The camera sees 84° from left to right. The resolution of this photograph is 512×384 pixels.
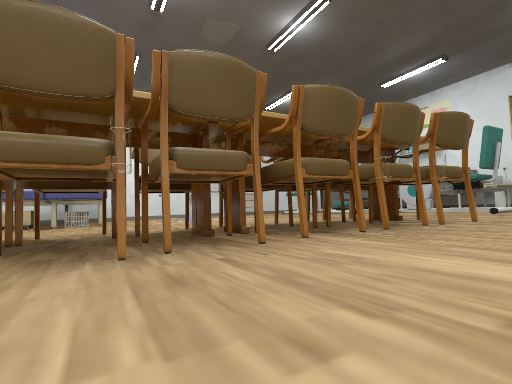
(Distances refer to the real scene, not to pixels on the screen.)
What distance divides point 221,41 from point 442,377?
4.649m

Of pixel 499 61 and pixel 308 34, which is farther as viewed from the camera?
pixel 499 61

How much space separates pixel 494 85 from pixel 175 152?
6693mm

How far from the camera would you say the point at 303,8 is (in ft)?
11.630

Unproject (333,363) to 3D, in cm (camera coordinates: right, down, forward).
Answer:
(7.8, 17.2, 28.5)

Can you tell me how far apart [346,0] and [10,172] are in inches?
151.48

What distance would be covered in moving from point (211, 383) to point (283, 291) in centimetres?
29.1

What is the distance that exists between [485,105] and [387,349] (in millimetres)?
6996

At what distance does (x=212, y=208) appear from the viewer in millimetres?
6752

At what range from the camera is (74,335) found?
37.3 cm

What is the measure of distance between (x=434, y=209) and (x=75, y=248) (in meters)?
4.177

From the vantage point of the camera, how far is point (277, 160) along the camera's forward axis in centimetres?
281.0

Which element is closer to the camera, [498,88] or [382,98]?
[498,88]

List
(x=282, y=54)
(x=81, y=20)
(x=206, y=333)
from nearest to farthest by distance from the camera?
1. (x=206, y=333)
2. (x=81, y=20)
3. (x=282, y=54)

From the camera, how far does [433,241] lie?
1136 millimetres

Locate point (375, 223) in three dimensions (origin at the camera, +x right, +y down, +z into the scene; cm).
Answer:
(96.7, 25.5, 230.0)

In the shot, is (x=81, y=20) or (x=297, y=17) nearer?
(x=81, y=20)

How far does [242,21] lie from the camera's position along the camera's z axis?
3761mm

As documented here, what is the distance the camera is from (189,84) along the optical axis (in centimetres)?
111.4

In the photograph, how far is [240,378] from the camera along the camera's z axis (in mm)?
266

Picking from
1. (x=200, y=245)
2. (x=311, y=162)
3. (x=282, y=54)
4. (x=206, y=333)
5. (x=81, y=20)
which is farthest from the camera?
(x=282, y=54)

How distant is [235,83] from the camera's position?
1188 mm

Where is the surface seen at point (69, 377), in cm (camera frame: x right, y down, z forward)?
(-18.2, 18.1, 27.7)
